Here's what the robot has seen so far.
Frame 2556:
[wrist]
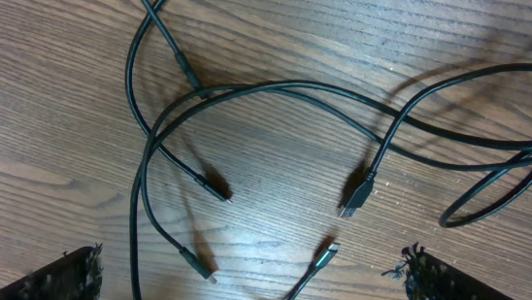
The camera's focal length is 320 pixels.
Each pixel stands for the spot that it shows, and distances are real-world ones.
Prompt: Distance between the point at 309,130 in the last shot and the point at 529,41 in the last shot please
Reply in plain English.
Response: The 3D distance between the point at 309,130 in the last shot and the point at 529,41 in the last shot comes to 15.5 cm.

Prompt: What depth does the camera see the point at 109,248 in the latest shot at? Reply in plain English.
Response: The point at 109,248 in the latest shot lies at roughly 28.3 cm from the camera.

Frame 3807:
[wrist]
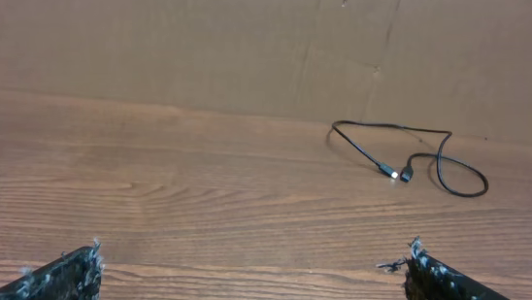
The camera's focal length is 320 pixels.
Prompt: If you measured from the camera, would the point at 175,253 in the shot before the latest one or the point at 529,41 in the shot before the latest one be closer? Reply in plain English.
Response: Depth-wise, of the point at 175,253 in the shot before the latest one and the point at 529,41 in the shot before the latest one, the nearer is the point at 529,41 in the shot before the latest one.

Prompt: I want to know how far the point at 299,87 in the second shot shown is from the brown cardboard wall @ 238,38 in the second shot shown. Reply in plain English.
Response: The brown cardboard wall @ 238,38 in the second shot shown lies at a distance from the point at 299,87 in the second shot shown of about 14.9 cm.

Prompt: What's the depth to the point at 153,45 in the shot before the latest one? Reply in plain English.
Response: In camera coordinates, the point at 153,45 in the shot before the latest one has a depth of 22.2 cm.

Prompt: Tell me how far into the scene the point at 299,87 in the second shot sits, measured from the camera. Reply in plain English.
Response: The image puts the point at 299,87 in the second shot at a depth of 61.7 cm.

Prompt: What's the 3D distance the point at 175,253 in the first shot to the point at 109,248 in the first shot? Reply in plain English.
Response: Measured point to point, the point at 175,253 in the first shot and the point at 109,248 in the first shot are 6.2 cm apart.

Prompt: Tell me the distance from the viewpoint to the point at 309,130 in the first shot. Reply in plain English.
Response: Relative to the camera, the point at 309,130 in the first shot sits at a depth of 23.8 cm.

